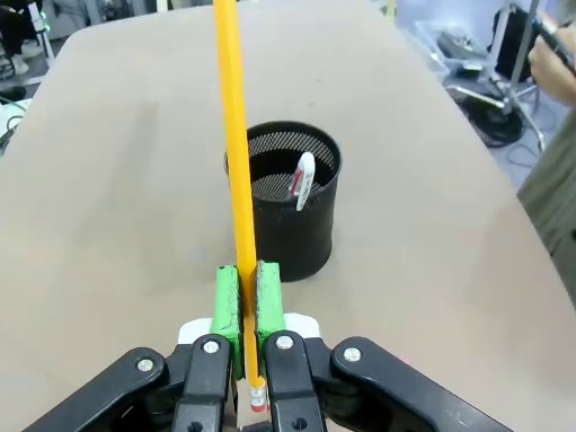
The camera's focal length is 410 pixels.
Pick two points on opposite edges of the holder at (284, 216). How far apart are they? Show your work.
True size ≈ 12.0 cm
Edge pixels: (293, 122), (303, 277)
Size in pixels = sqrt((303 - 293)^2 + (277 - 122)^2) = 155 px
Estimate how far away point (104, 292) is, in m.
0.33
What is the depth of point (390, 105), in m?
0.47
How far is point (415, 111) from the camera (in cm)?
45.6
